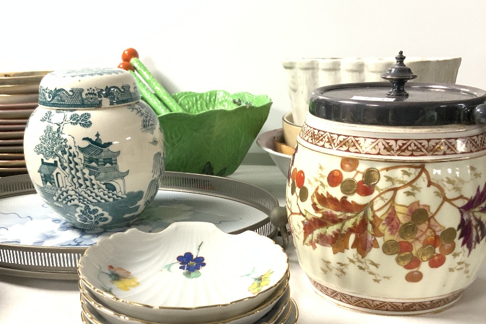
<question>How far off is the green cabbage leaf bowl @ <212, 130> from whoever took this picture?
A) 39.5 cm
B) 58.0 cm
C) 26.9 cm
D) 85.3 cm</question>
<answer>D)</answer>
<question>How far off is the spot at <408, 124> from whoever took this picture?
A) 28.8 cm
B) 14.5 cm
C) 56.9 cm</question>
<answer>C)</answer>
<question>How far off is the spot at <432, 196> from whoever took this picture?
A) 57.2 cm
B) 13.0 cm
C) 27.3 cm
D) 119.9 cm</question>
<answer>A)</answer>
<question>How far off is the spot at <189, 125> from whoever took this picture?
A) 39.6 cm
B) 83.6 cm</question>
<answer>B)</answer>
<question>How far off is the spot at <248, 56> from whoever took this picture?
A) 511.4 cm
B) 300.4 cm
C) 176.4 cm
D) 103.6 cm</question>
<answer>D)</answer>
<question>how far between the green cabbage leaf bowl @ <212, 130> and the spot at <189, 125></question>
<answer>2.8 cm.</answer>
